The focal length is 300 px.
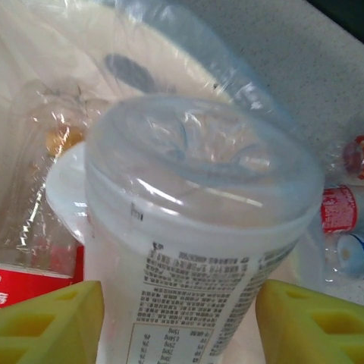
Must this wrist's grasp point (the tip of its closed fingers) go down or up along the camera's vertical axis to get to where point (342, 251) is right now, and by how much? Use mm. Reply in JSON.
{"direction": "down", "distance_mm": 54}

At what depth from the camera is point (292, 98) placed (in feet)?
1.500

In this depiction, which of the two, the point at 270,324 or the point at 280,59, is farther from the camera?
the point at 280,59

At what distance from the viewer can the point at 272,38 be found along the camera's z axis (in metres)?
0.479

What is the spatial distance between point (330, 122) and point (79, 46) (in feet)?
1.342

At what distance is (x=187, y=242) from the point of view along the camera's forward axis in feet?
0.230

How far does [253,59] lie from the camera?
46.9cm

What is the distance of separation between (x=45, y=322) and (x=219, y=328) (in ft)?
0.159

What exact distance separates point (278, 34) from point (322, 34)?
0.074 meters

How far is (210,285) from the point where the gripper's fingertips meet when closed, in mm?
20

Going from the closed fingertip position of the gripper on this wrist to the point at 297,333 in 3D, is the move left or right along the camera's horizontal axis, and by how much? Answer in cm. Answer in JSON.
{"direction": "right", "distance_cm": 2.6}

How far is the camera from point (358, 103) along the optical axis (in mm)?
461

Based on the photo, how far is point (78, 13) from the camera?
131mm

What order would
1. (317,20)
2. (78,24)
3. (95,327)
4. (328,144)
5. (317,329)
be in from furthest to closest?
1. (317,20)
2. (328,144)
3. (78,24)
4. (95,327)
5. (317,329)

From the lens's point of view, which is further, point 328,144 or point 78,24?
point 328,144

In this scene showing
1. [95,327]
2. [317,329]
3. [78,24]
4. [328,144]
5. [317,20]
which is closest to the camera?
[317,329]

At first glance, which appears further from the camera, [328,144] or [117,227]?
[328,144]

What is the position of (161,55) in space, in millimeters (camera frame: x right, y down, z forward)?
(-9, -55, 130)

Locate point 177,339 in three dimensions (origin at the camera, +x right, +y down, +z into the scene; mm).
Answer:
(-2, 47, 87)

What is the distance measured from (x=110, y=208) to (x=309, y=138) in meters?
0.427

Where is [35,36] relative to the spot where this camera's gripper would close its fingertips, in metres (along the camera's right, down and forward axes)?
(-0.073, -0.109, 0.055)

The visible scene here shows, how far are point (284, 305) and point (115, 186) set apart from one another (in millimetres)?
51

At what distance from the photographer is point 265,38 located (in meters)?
0.479

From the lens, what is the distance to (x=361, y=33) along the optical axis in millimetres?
482

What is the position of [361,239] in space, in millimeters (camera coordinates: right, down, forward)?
(218, 70, 363)

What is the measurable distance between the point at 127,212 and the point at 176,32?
0.087 m

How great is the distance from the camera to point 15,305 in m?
0.071
